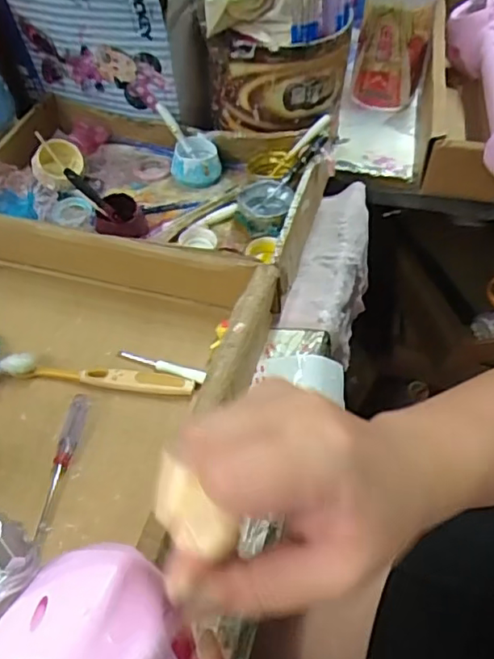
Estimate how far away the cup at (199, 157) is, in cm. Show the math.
Opposite edges: (198, 133), (198, 188)
Actual size parallel to the image plane ≈ 5.2 cm
Size in pixels = 188 − 133 = 55 px
Focal length ≈ 570 px
Distance from the camera = focal length × actual size ÷ size in pixels = 570 × 5.2 ÷ 55 = 53.9 cm
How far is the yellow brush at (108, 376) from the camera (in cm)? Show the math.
Opposite edges: (0, 364), (195, 387)
Actual size parallel to the image plane ≈ 14.0 cm
Size in pixels = √((195 − 0)² + (387 − 364)²) = 196 px
Distance from the camera = focal length × actual size ÷ size in pixels = 570 × 14.0 ÷ 196 = 40.7 cm
